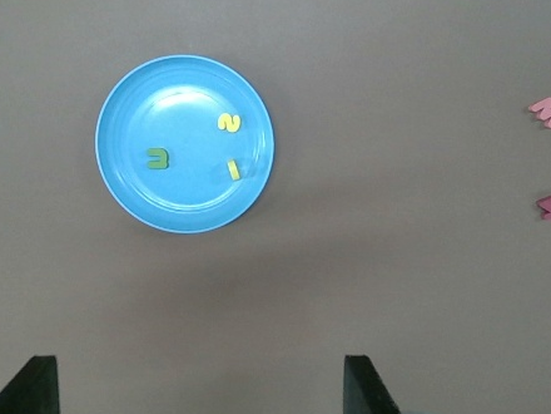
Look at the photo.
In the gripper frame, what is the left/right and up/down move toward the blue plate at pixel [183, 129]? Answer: left by 4.7 cm, up by 8.7 cm
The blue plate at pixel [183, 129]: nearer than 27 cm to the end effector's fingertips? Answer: no
